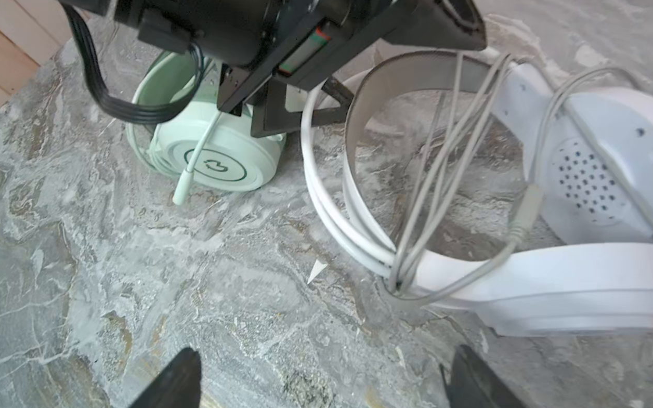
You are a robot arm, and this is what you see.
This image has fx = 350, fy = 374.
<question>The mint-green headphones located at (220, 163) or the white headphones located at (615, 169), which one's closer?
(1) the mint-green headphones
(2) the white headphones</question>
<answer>2</answer>
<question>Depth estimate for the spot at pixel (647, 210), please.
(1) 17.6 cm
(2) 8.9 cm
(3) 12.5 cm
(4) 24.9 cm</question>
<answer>1</answer>
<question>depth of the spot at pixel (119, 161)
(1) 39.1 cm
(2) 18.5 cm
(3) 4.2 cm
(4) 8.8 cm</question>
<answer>1</answer>
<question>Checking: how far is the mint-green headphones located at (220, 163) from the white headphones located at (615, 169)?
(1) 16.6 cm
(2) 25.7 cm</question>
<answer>2</answer>
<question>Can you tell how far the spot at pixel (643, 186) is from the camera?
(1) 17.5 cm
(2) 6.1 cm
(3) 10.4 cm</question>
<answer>1</answer>
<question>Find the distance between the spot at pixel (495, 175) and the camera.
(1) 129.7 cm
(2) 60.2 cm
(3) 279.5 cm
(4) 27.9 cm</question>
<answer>4</answer>
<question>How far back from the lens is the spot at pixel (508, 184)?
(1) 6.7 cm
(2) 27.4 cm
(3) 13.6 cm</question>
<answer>2</answer>
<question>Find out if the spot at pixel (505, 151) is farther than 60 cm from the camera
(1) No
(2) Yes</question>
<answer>1</answer>
